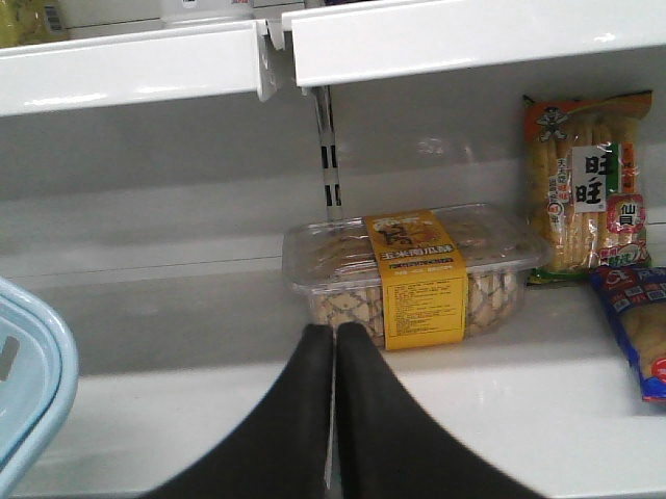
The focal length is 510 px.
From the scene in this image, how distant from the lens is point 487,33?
212 millimetres

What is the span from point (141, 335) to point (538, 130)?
0.487 meters

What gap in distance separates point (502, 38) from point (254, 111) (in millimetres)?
426

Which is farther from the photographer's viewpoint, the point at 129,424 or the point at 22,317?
the point at 129,424

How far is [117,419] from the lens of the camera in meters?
0.447

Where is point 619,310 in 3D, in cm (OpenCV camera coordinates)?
(25.5, 7.0, 46.5)

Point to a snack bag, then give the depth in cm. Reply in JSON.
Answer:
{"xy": [585, 186], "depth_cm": 54.4}

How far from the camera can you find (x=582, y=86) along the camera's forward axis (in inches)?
22.55

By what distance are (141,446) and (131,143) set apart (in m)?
0.358

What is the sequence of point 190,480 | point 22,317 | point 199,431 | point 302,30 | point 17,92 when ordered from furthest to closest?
point 199,431 > point 22,317 > point 17,92 > point 302,30 > point 190,480

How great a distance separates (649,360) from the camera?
39.0 cm

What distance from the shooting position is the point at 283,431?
0.241 feet

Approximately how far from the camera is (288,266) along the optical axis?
1.582 feet

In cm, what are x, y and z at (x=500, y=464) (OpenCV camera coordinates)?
(11.3, 15.9, 35.4)

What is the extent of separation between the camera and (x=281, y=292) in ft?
2.048

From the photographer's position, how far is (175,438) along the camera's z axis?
41.9 centimetres

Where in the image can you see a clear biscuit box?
(416, 271)

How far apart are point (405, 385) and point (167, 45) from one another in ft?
1.070

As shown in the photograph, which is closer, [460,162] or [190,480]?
[190,480]
